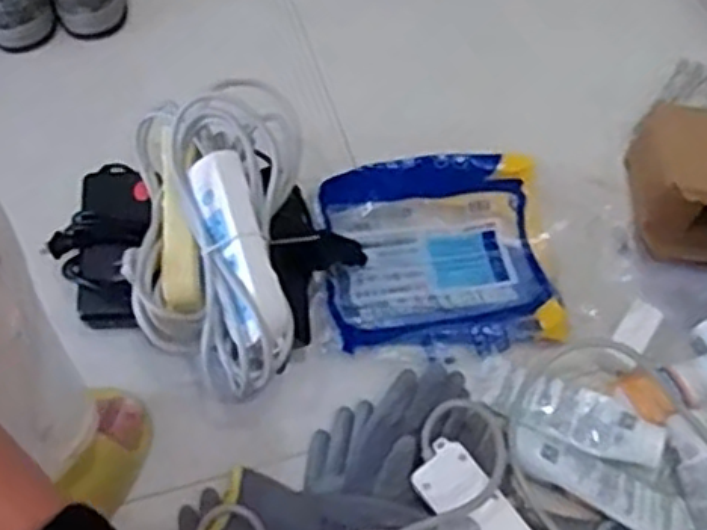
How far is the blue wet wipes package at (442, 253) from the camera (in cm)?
88.1
